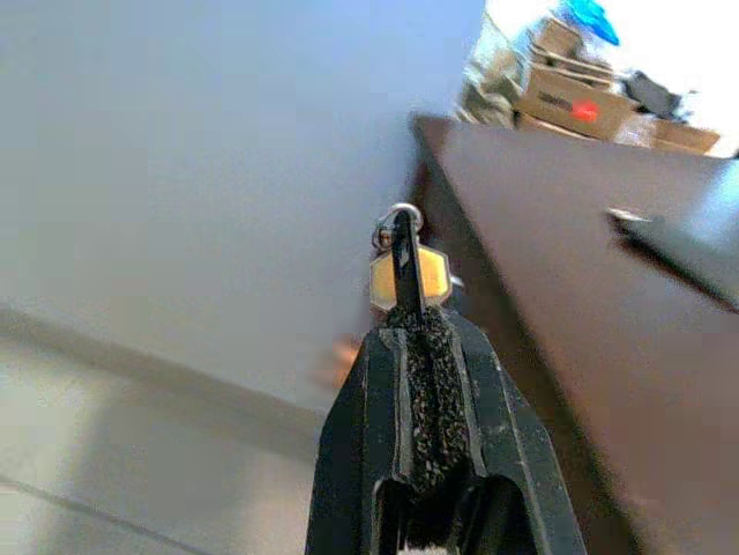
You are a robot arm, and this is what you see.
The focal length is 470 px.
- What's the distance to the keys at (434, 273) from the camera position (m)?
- Maybe 0.114 meters.
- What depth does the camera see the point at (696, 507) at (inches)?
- The depth is 6.5 inches.
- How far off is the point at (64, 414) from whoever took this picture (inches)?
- It's roughly 35.7 inches from the lens.
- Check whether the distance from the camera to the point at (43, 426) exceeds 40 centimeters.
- Yep.
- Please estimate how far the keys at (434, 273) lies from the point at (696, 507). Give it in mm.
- Best guess: 138 millimeters.
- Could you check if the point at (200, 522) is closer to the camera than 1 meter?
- Yep.
